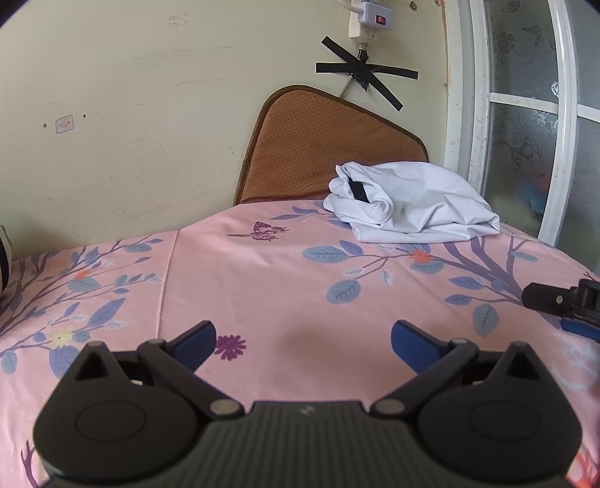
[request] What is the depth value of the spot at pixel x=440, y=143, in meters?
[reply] 0.563
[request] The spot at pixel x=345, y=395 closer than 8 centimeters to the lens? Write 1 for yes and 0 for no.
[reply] 0
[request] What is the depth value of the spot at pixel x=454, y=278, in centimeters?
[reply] 25.9
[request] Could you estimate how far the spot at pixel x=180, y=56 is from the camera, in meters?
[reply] 0.304
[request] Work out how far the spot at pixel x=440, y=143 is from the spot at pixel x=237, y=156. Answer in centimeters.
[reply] 46.1
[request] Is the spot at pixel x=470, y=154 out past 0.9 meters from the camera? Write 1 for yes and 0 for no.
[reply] 0
